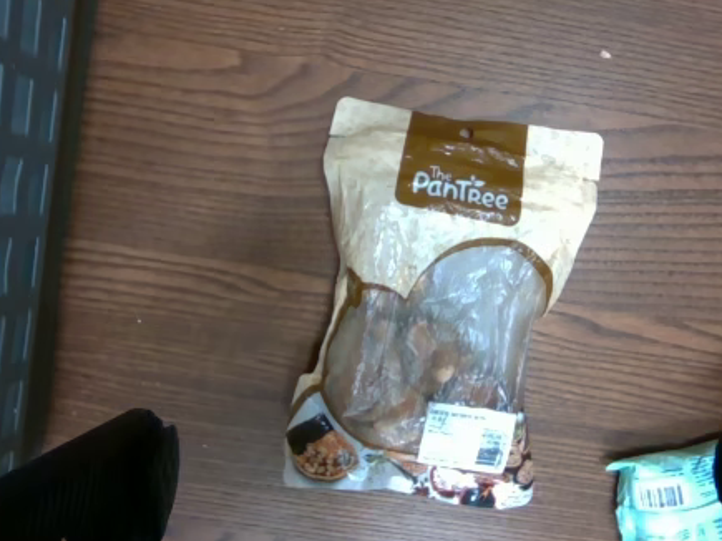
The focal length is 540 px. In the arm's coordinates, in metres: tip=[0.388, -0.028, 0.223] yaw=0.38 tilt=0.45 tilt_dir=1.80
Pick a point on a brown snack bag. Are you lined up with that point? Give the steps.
Brown snack bag: at (465, 194)
Where the gripper would land: (403, 311)
Offset right in the image: about 0.034 m
Offset up in the image: about 0.064 m
Image right, in the arm's axes = (cos(yaw), sin(yaw)) = (cos(0.38), sin(0.38)) = (0.929, 0.371)
Image up, in the arm's axes = (-sin(yaw), cos(yaw)) = (-0.371, 0.929)
Move = offset right * image right + offset up * image up = 0.034 * (0.929, 0.371) + 0.064 * (-0.371, 0.929) = (0.008, 0.072) m
Target = tip + move = (0.388, -0.028) + (0.008, 0.072) = (0.396, 0.044) m
Length of the move = sqrt(0.008^2 + 0.072^2) = 0.072 m
Lined up (within 0.02 m)? 0.072 >= 0.02, so no
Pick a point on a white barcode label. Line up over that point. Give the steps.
White barcode label: at (468, 433)
Where the gripper would land: (403, 311)
Offset right in the image: about 0.037 m
Offset up in the image: about -0.066 m
Image right, in the arm's axes = (cos(yaw), sin(yaw)) = (cos(0.38), sin(0.38)) = (0.929, 0.371)
Image up, in the arm's axes = (-sin(yaw), cos(yaw)) = (-0.371, 0.929)
Move = offset right * image right + offset up * image up = 0.037 * (0.929, 0.371) + (-0.066) * (-0.371, 0.929) = (0.059, -0.048) m
Target = tip + move = (0.388, -0.028) + (0.059, -0.048) = (0.447, -0.076) m
Length of the move = sqrt(0.059^2 + (-0.048)^2) = 0.076 m
Lined up already (within 0.02 m)? 0.076 >= 0.02, so no
